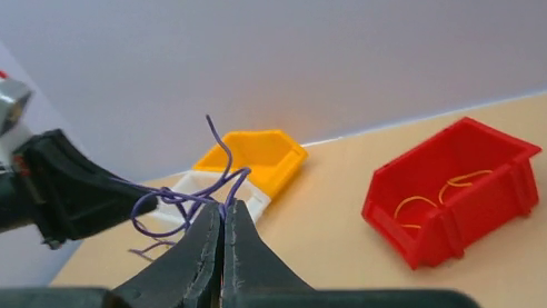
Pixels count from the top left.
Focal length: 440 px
Give me a length estimate for the red bin. Use a full sentence.
Answer: The actual length of the red bin is close to 7.3 in.
Width across the red bin, please. Use a full sentence.
Answer: From the image, the width of the red bin is estimated at 5.1 in.
